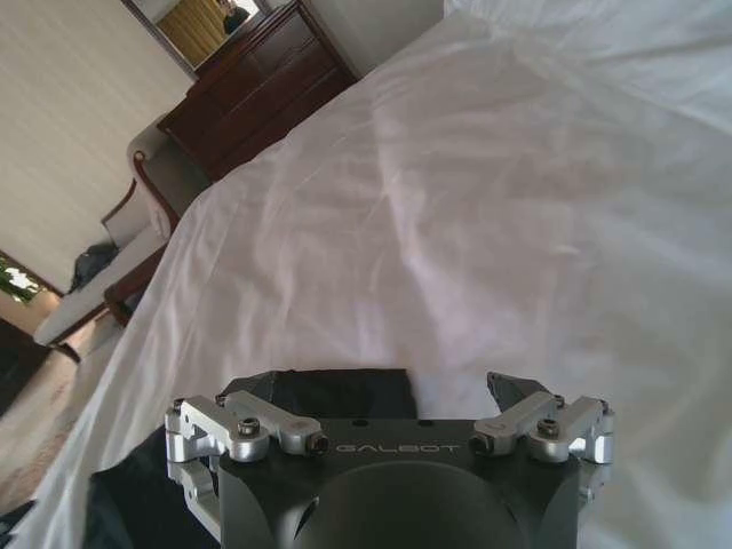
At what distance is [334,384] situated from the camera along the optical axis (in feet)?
1.43

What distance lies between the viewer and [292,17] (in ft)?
8.14

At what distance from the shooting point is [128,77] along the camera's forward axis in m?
3.05

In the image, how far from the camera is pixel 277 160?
3.880 feet

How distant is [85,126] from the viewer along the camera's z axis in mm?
3227

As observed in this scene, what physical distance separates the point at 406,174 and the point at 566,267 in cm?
30.7

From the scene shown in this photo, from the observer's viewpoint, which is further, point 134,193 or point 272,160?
point 134,193

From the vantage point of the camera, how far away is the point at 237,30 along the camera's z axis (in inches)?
113.43

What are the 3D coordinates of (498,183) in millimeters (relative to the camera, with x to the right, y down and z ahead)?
(149, -103, 484)

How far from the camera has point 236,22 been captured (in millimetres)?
2858

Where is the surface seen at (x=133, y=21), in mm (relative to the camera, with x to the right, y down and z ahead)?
(-1469, -1664, 2862)

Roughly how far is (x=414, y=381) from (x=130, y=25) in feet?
11.14

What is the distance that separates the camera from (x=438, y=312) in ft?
1.38

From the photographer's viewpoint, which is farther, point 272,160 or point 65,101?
point 65,101

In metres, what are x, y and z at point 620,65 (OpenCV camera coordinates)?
(0.277, -0.228, 0.474)

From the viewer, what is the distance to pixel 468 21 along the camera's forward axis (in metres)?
1.02

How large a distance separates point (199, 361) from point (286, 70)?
242.3 centimetres

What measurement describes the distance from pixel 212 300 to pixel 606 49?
663mm

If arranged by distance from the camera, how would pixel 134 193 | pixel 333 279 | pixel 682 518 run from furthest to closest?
pixel 134 193
pixel 333 279
pixel 682 518

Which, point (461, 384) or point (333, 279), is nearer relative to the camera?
point (461, 384)

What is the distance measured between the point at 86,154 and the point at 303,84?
186.0 centimetres

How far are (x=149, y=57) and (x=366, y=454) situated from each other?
355.1cm

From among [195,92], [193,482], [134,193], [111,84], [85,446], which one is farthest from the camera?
[134,193]
